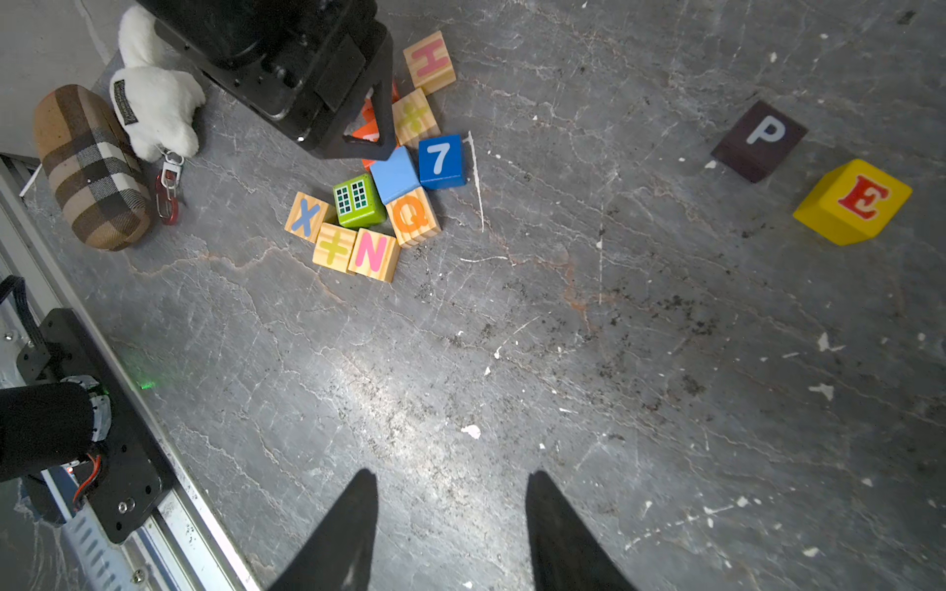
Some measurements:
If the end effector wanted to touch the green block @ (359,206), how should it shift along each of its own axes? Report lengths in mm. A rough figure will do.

69 to the left, 37 up and 170 forward

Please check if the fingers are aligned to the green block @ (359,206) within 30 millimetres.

nope

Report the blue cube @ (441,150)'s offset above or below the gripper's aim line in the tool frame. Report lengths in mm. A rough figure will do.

69 up

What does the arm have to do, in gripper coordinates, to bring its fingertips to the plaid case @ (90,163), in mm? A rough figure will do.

307 to the left, 57 up and 227 forward

